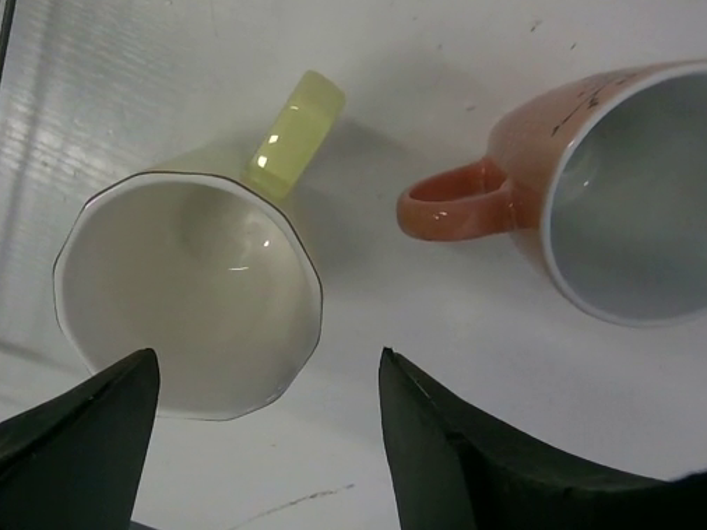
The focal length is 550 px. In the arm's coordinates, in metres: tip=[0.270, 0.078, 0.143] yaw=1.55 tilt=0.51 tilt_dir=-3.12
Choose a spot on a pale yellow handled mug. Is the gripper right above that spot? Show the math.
Pale yellow handled mug: at (189, 295)
Going straight down, the gripper lands at: (286, 235)
Offset right in the picture ~ -0.042 m
Offset up in the picture ~ -0.018 m
Picture right, in the arm's axes = (cos(yaw), sin(yaw)) = (cos(1.55), sin(1.55)) = (0.021, 1.000)
Picture up, in the arm's axes = (-sin(yaw), cos(yaw)) = (-1.000, 0.021)
Move = offset right * picture right + offset up * picture up = -0.042 * (0.021, 1.000) + (-0.018) * (-1.000, 0.021) = (0.017, -0.042) m
Goal = tip + move = (0.270, 0.078) + (0.017, -0.042) = (0.287, 0.036) m
Length of the move = sqrt(0.017**2 + (-0.042)**2) = 0.045 m
Lined up (within 0.02 m)? 0.045 >= 0.02, so no
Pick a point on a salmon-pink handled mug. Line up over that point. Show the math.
Salmon-pink handled mug: at (632, 193)
Going straight down, the gripper lands at: (286, 235)
Offset right in the picture ~ 0.146 m
Offset up in the picture ~ 0.028 m
Picture right, in the arm's axes = (cos(yaw), sin(yaw)) = (cos(1.55), sin(1.55)) = (0.021, 1.000)
Picture up, in the arm's axes = (-sin(yaw), cos(yaw)) = (-1.000, 0.021)
Move = offset right * picture right + offset up * picture up = 0.146 * (0.021, 1.000) + 0.028 * (-1.000, 0.021) = (-0.025, 0.147) m
Goal = tip + move = (0.270, 0.078) + (-0.025, 0.147) = (0.245, 0.225) m
Length of the move = sqrt((-0.025)**2 + 0.147**2) = 0.149 m
Lined up before moving (within 0.02 m)? 0.149 >= 0.02, so no
